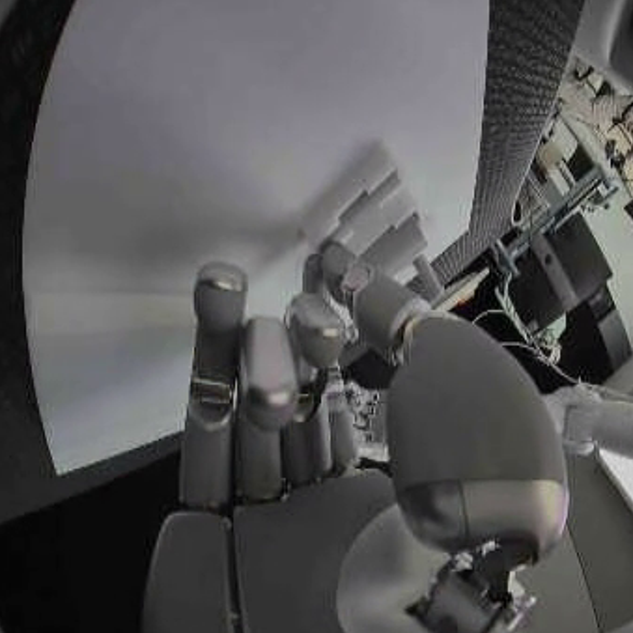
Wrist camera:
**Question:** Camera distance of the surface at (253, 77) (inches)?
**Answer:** 2.3 in.

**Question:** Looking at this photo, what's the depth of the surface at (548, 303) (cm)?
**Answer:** 85.4 cm.

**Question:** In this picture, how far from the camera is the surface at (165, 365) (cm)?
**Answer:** 15.2 cm.

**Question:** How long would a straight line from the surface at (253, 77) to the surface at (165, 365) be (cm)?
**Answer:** 14.6 cm.

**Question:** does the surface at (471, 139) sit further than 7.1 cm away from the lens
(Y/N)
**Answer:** Y.

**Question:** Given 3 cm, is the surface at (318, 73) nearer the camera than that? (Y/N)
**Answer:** N.

